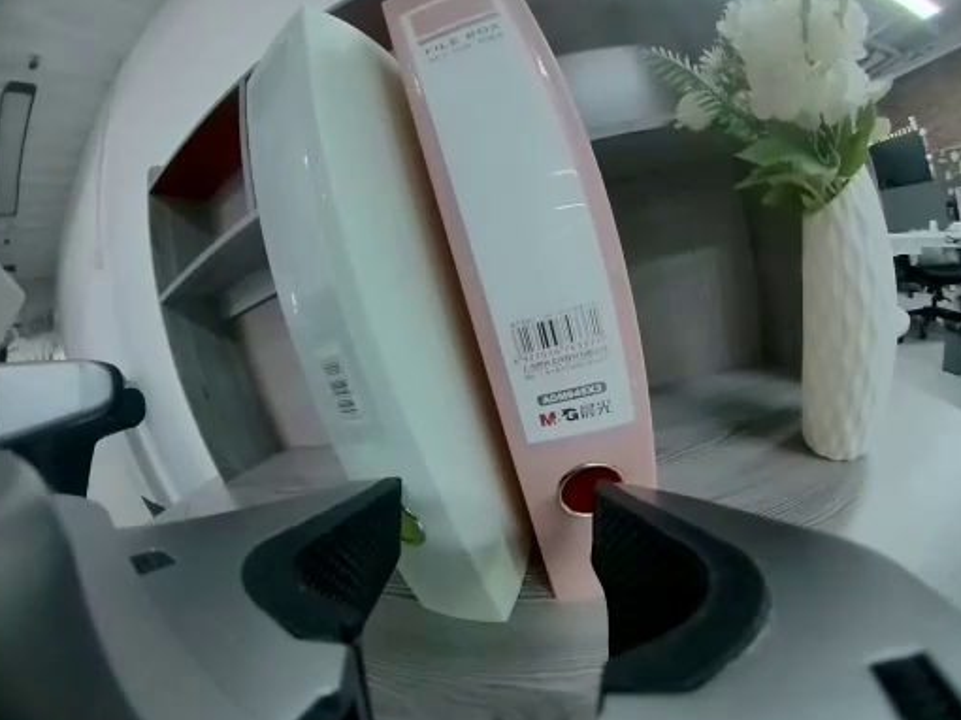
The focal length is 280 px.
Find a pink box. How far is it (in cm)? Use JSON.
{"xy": [524, 278], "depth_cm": 9.5}
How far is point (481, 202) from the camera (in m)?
0.092
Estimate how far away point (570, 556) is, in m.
0.119
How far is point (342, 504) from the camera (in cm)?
6.7
